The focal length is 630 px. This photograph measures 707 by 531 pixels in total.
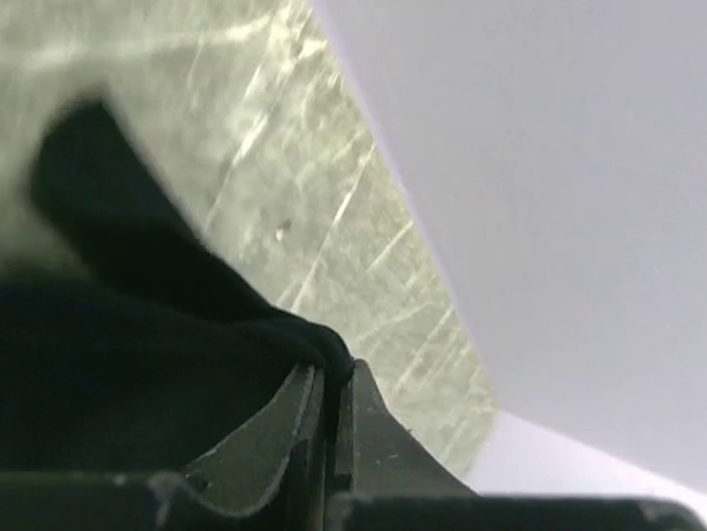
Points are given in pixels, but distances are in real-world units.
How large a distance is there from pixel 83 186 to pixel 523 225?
0.29 m

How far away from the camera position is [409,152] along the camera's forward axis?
0.42 meters

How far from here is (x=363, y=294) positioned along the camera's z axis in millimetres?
460

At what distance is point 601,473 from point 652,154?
2.071 feet

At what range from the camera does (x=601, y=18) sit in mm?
259

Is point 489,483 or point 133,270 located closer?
point 133,270

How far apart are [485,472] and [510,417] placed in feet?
0.28

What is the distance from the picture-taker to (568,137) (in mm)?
332

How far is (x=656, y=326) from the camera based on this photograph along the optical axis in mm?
458

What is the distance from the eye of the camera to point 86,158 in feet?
0.82

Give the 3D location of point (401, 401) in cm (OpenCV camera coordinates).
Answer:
(4.4, 12.5, 57.4)

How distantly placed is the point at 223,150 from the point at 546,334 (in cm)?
38.0

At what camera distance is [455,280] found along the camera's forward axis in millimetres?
574

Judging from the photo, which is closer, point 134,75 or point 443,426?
point 134,75

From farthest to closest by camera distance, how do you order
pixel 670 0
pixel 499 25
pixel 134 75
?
pixel 499 25
pixel 134 75
pixel 670 0

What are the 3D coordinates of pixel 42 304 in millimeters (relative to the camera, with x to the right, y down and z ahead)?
(-121, 15, 246)

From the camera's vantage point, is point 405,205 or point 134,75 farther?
point 405,205

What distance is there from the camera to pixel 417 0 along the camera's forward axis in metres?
0.30

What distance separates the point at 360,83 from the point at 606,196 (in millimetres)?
157

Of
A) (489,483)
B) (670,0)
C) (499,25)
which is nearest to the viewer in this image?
(670,0)

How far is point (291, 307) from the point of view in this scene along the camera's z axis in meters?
0.39

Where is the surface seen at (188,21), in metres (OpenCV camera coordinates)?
(-0.070, -0.103, 0.271)

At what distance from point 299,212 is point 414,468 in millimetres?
299
